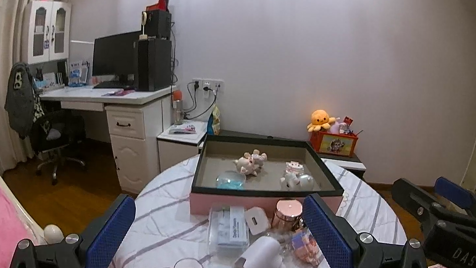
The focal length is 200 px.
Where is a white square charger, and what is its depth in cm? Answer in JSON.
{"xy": [256, 217], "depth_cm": 27.8}
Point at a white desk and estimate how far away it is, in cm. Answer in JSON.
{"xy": [117, 104], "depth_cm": 115.8}
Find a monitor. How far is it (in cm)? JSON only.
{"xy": [113, 57], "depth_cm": 145.5}
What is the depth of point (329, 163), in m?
0.52
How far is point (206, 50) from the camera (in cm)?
144.9
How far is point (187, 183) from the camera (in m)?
0.42
